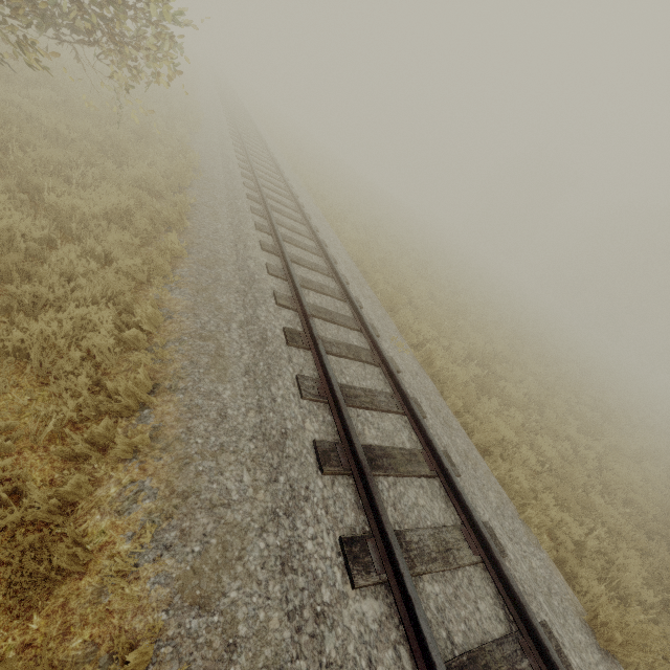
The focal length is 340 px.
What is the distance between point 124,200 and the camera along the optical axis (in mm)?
6172

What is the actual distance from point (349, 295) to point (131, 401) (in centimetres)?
516

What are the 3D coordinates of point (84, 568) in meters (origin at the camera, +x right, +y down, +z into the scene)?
(-1.92, 1.80, 2.57)

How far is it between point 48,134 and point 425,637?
10681 millimetres

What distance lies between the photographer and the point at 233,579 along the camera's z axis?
2686mm

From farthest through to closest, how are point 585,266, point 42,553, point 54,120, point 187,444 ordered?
point 585,266, point 54,120, point 187,444, point 42,553

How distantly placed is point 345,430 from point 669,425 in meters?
26.8

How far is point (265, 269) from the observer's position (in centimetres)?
691

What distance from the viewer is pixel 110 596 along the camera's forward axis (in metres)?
2.45

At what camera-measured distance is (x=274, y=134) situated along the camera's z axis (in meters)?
27.9

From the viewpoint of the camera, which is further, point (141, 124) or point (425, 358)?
point (141, 124)

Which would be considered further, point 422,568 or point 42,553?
point 422,568

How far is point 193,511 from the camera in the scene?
2914mm

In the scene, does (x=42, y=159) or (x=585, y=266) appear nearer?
(x=42, y=159)

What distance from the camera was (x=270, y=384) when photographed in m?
4.49

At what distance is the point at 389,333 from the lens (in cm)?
830

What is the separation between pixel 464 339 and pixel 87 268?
432 inches

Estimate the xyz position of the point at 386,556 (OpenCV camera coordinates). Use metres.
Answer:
(0.51, 2.18, 3.30)

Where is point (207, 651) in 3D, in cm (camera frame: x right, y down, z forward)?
(-87, 216, 229)

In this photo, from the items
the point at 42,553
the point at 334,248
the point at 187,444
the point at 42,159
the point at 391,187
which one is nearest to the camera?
the point at 42,553
